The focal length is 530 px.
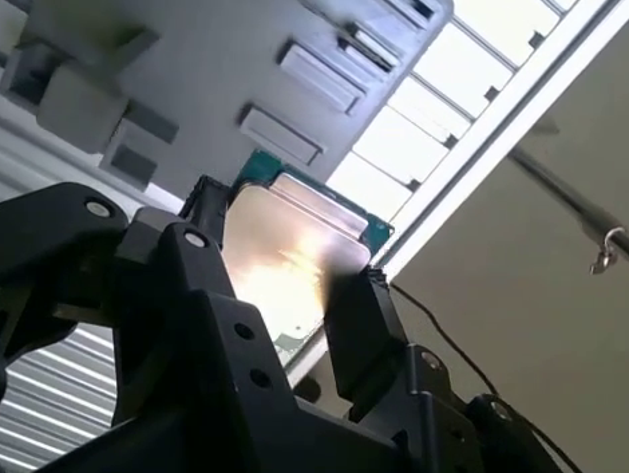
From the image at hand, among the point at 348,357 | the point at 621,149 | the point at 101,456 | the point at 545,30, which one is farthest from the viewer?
the point at 621,149

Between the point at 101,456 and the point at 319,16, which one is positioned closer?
the point at 101,456

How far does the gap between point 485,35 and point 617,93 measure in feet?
3.506

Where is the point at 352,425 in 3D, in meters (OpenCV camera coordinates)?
(0.006, 0.031, 0.087)

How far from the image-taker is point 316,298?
0.151 m

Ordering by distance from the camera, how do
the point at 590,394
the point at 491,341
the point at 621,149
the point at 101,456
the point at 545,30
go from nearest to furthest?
the point at 101,456 → the point at 545,30 → the point at 621,149 → the point at 491,341 → the point at 590,394

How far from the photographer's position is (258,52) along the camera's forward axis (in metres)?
0.339

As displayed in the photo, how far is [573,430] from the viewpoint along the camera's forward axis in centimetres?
176.6

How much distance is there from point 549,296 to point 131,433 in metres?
1.565

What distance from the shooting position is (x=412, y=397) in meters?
0.101

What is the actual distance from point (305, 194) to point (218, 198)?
0.022m

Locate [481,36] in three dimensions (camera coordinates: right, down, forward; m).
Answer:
(0.106, -0.128, 0.355)

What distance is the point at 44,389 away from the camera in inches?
18.39

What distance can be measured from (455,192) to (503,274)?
110.8 cm

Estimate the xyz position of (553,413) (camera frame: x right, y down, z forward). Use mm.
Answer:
(758, 564, 1712)

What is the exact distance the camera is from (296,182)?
0.442 feet

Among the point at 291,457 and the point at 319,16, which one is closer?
the point at 291,457

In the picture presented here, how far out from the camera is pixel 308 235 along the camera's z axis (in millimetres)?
141

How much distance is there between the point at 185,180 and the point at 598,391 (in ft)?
5.599

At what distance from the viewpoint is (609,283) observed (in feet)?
4.830

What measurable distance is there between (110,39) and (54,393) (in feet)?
1.073

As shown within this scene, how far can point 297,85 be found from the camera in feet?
1.147

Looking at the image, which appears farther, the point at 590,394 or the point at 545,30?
the point at 590,394
